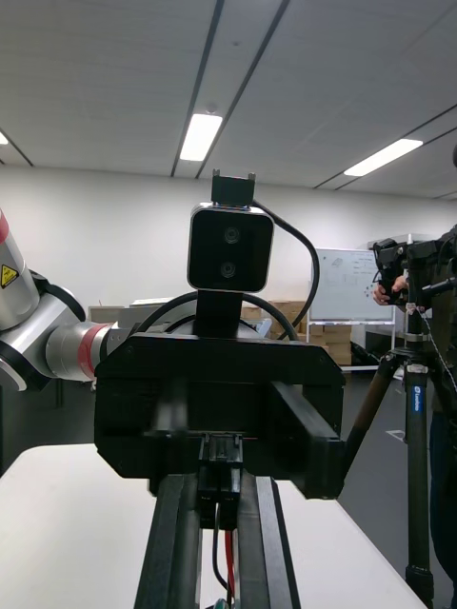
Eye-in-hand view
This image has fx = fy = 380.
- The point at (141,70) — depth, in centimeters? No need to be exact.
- Around 319 centimeters
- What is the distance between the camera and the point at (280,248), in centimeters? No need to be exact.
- Around 568 centimeters
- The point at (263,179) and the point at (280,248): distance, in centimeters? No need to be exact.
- Around 110 centimeters
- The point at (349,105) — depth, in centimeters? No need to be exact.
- Around 368 centimeters
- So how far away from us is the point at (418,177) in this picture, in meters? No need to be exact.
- Around 5.64 meters
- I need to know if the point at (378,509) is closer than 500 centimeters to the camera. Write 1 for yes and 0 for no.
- 1
